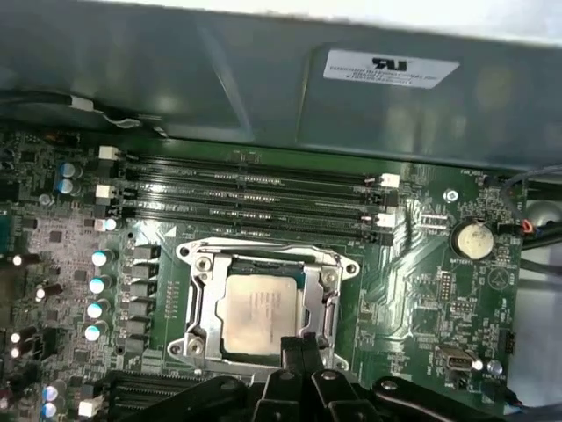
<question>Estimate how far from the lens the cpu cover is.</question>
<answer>7.5 inches</answer>
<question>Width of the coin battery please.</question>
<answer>0.9 inches</answer>
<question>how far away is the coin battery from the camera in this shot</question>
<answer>7.5 inches</answer>
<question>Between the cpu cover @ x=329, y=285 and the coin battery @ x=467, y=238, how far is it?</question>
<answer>3.2 inches</answer>
